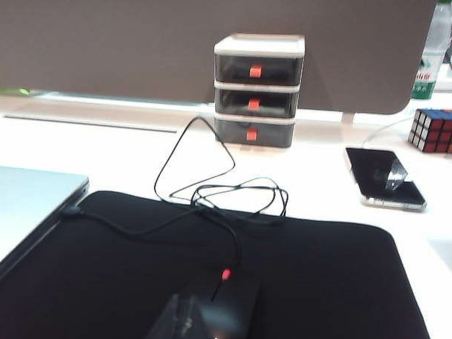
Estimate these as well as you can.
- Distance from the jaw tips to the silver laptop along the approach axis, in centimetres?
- about 24.4 cm
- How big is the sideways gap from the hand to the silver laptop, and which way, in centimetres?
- left 21.7 cm
